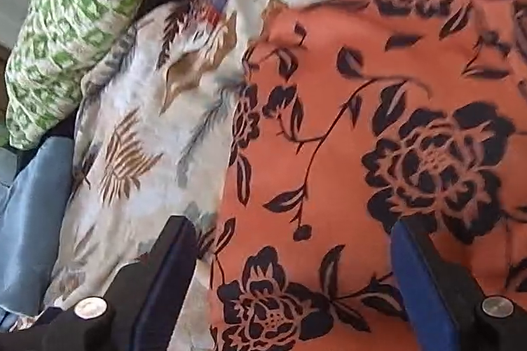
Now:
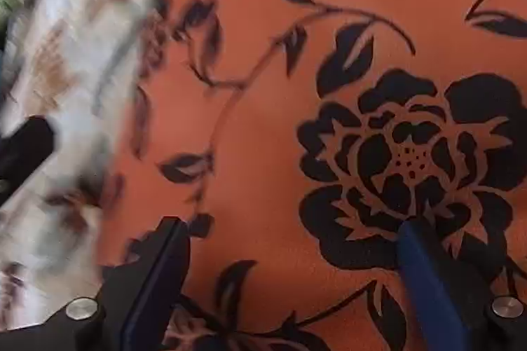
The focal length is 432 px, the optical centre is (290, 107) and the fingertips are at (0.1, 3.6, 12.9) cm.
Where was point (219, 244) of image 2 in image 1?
[318, 241]
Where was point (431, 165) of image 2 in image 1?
[447, 158]
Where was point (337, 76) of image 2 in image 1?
[384, 120]
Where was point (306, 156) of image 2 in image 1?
[369, 174]
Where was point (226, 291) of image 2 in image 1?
[328, 270]
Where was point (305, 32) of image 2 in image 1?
[360, 97]
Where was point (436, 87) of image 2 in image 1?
[446, 113]
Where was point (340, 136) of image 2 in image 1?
[390, 157]
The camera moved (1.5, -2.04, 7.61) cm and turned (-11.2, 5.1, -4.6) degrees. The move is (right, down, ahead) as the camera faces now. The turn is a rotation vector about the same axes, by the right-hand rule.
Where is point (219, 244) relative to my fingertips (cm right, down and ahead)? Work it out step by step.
Same point in image 1: (318, 241)
Lens distortion: small
Without the rotation = (318, 241) rotated by (11.2, -5.1, 4.6) degrees = (272, 153)
Disparity in y = 153 − 244 = -91 px
Pixels from centre = 153 − 107 = 46 px
Depth = (focal length × move down − pixels from centre × move ahead) / disparity = (432 × (-2.04) − 46 × 7.61) / (-91) = (-881.28 − 350.06) / (-91) = -1231.34 / (-91) = 13.5 cm
Right of the camera ≈ -2.3 cm
Down from the camera ≈ 4.5 cm
Offset = (right, down, depth) − fingertips = (-2.3, 4.5, 13.5) − (0.1, 3.6, 12.9) = (-2.4, 0.9, 0.6) cm
Would the fingertips close on that exact spot? maybe
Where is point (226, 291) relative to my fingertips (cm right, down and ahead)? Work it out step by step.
Same point in image 1: (328, 270)
Lens distortion: large, but it has little effect on this depth
Without the rotation = (328, 270) rotated by (11.2, -5.1, 4.6) degrees = (279, 180)
Disparity in y = 180 − 291 = -111 px
Pixels from centre = 180 − 107 = 73 px
Depth = (focal length × move down − pixels from centre × move ahead) / disparity = (432 × (-2.04) − 73 × 7.61) / (-111) = (-881.28 − 555.53) / (-111) = -1436.81 / (-111) = 12.9 cm
Right of the camera ≈ -2.1 cm
Down from the camera ≈ 5.9 cm
Offset = (right, down, depth) − fingertips = (-2.1, 5.9, 12.9) − (0.1, 3.6, 12.9) = (-2.2, 2.3, 0.0) cm
Would the fingertips close on that exact spot? no
